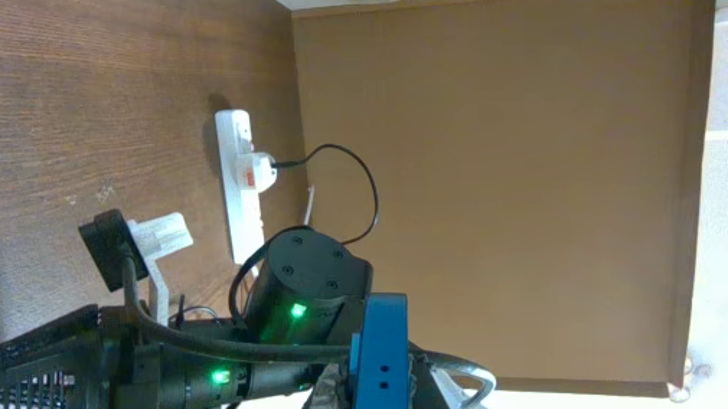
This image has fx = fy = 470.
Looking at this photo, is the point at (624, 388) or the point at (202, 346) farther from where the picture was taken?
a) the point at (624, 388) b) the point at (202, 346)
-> a
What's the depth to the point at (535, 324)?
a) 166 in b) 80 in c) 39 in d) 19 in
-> c
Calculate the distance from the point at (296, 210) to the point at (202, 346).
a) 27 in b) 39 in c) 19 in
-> a
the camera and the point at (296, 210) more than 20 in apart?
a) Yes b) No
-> a
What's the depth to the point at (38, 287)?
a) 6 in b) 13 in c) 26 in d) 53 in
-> b
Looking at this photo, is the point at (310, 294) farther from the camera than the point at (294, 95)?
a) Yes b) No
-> b
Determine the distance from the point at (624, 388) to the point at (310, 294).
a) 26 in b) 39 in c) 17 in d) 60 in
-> b
